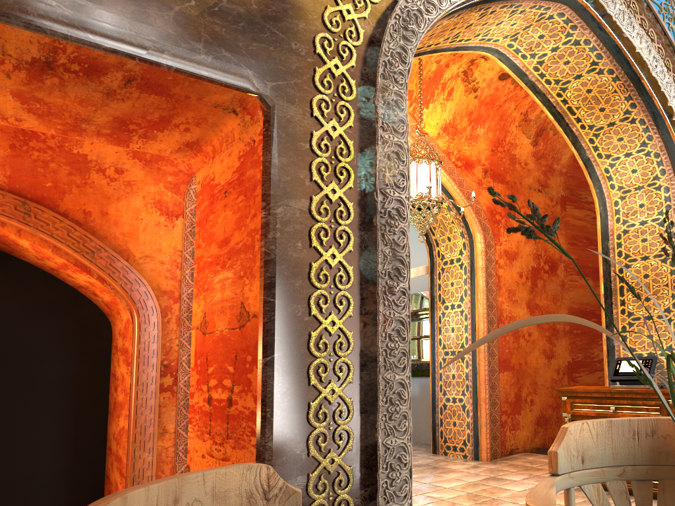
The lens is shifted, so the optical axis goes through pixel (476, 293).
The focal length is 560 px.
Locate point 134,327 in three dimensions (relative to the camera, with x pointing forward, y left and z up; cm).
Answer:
(506, 304, -31)

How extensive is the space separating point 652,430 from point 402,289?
156cm

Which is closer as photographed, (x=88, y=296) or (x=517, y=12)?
(x=517, y=12)

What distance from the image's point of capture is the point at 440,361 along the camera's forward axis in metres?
8.52

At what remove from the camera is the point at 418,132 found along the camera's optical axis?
6.34 m

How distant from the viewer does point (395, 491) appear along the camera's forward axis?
2.91m

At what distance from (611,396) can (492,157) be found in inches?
167

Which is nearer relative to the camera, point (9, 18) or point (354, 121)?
point (9, 18)

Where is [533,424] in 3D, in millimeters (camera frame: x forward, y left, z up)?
(8461, -950, -1981)

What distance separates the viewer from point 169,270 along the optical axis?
5306 mm

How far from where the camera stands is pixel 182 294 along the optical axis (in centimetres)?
535

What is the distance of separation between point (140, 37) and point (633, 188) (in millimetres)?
4936

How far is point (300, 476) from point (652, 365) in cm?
408

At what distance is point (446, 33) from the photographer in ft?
14.7

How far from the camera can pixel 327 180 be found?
2.91 metres

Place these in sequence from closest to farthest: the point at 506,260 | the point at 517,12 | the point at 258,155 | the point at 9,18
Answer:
the point at 9,18
the point at 258,155
the point at 517,12
the point at 506,260

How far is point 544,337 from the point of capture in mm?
8845

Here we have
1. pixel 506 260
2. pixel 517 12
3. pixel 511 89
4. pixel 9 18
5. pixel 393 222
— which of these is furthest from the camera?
pixel 506 260

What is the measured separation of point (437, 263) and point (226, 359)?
5860 millimetres

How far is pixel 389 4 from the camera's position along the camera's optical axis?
3.32 meters

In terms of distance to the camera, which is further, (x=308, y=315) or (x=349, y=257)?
(x=349, y=257)

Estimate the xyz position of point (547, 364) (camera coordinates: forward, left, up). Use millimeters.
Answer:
(8818, -1191, -1123)

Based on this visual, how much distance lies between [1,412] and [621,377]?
19.1 ft
